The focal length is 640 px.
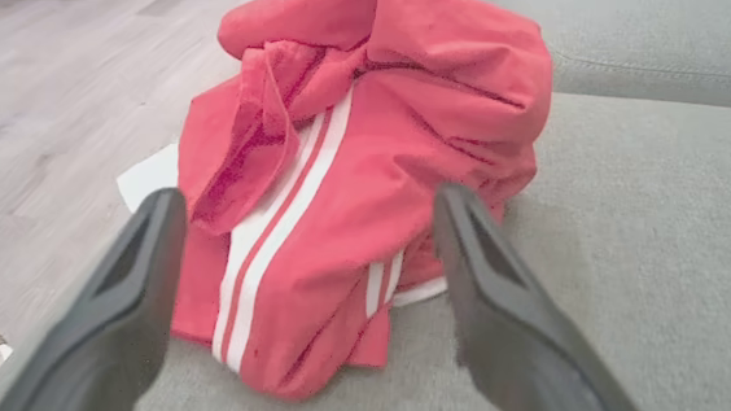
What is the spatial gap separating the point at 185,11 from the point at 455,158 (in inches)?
64.08

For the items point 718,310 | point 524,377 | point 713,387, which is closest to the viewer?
point 524,377

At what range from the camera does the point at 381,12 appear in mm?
273

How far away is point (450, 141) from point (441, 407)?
10.8cm

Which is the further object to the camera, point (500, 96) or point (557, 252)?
point (557, 252)

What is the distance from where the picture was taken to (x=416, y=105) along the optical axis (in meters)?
0.28

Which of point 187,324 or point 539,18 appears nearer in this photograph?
point 187,324

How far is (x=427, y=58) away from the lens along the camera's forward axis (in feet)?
0.88

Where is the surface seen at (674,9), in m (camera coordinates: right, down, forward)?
(0.320, -0.204, 0.670)

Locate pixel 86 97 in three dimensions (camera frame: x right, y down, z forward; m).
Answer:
(-0.587, -0.226, 1.271)

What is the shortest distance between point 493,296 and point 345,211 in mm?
175

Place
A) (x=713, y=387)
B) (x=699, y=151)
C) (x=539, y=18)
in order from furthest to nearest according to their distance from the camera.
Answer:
(x=539, y=18), (x=699, y=151), (x=713, y=387)

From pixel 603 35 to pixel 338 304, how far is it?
51.9 centimetres

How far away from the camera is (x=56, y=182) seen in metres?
1.02

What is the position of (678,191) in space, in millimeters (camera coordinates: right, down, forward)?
(169, -9, 360)

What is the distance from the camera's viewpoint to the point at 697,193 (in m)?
0.36

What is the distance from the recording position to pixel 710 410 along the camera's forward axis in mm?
248

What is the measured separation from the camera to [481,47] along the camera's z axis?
0.871 ft

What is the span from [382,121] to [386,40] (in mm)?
36

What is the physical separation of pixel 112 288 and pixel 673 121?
0.44 metres

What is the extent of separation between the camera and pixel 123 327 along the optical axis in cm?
7.7

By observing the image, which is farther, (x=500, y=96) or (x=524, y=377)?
(x=500, y=96)

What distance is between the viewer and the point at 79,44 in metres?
1.51
